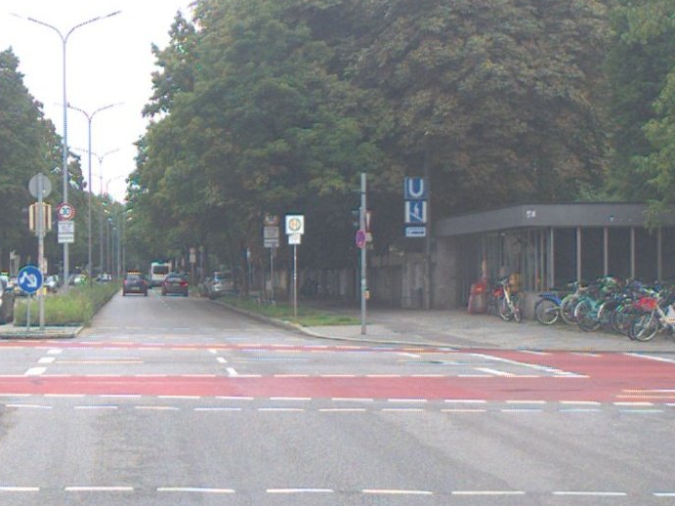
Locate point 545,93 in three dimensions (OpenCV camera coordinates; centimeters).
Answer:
(700, -517, 5493)

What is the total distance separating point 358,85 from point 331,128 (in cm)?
301

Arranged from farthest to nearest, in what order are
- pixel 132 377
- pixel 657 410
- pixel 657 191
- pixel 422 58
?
1. pixel 422 58
2. pixel 657 191
3. pixel 132 377
4. pixel 657 410

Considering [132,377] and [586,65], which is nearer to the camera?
[132,377]

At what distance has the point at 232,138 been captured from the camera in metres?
54.3

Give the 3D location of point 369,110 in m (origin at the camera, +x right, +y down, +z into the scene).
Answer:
(1.13, -4.83, 56.93)

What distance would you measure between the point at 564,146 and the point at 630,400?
37778 mm

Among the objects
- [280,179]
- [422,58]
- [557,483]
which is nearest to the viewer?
[557,483]

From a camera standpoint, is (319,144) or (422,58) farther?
(319,144)

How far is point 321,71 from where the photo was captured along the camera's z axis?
2297 inches

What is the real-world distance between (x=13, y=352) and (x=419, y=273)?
2994 centimetres

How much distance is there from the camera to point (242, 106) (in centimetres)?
5390

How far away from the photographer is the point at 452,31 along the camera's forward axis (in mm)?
54982

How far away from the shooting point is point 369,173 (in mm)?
54319

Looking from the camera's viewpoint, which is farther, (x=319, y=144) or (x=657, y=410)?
(x=319, y=144)

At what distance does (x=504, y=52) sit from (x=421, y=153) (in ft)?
23.2

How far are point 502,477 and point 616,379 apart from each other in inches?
439

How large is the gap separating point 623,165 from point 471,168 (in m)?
6.57

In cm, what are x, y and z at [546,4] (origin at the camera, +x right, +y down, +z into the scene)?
(733, -840, 5735)

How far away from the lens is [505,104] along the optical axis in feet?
179

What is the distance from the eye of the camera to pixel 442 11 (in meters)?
54.0

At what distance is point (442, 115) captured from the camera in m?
54.3

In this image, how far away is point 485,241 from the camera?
5132 centimetres
